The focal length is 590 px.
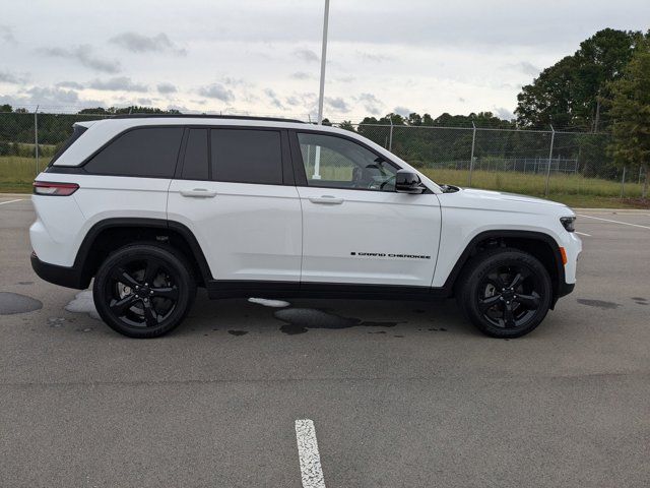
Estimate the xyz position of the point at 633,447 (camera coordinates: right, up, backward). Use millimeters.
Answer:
(1753, -1158, -3355)

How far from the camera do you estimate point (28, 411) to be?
3.61 metres

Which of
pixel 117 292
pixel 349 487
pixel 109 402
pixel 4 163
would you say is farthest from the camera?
pixel 4 163

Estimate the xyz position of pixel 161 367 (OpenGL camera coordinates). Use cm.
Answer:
(-121, -92, -439)

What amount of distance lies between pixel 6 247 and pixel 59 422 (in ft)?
20.7

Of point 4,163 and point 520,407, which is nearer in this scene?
point 520,407

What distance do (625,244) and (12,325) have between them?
1047 centimetres

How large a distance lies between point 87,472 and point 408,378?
88.7 inches

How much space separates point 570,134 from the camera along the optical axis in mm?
22766

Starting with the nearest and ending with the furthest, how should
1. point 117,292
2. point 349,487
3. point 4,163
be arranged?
point 349,487, point 117,292, point 4,163

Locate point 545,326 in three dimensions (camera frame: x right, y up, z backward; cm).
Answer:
(214, -80, -571)

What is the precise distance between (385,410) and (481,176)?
19137mm

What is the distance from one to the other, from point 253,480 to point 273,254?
91.4 inches

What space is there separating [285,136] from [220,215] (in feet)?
2.92

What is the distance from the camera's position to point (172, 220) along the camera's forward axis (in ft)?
16.0

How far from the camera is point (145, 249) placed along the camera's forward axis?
4.88m

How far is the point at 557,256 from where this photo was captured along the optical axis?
5.22 metres

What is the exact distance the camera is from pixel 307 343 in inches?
197

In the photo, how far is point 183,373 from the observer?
429 centimetres

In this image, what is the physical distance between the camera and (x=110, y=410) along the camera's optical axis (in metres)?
3.67

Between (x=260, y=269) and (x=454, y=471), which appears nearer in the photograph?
(x=454, y=471)

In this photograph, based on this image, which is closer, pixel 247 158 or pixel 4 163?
pixel 247 158

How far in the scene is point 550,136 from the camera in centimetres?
2194
